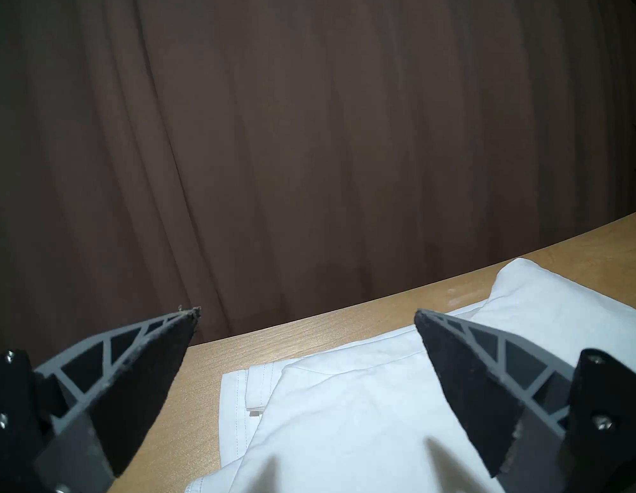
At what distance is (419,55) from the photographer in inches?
28.94

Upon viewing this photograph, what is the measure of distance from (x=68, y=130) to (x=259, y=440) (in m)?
0.858

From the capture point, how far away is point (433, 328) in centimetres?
9.8

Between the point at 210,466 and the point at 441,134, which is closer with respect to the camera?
the point at 210,466

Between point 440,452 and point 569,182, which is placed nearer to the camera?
point 440,452

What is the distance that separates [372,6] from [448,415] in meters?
0.854

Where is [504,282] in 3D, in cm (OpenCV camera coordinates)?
(19.5, 3.9, 31.2)

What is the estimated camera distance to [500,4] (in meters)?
0.717

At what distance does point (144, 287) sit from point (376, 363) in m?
0.775

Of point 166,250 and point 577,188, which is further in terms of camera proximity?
point 577,188

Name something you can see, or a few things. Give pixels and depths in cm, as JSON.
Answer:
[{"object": "shirt", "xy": [349, 422], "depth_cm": 21.1}]

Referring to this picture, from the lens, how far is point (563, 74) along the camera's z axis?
31.80 inches

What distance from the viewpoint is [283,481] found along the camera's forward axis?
0.585ft

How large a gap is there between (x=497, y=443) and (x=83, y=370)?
0.335 ft

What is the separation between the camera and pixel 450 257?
0.950 meters

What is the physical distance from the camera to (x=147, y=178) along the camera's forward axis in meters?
0.743

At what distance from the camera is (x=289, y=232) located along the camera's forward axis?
84.7 cm

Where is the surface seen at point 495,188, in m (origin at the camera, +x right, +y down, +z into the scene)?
(0.532, -0.171, 0.889)
